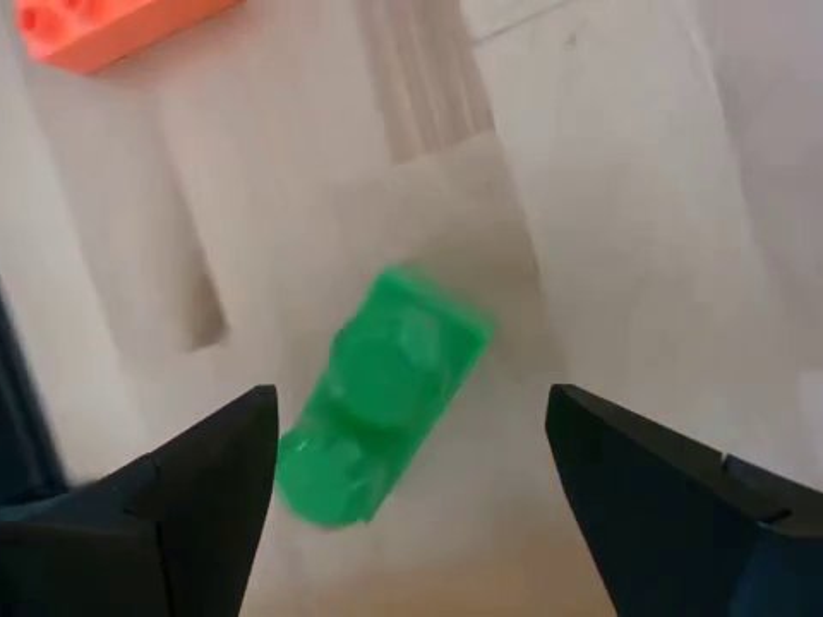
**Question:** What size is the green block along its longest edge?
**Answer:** 63 millimetres

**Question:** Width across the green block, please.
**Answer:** 28 millimetres

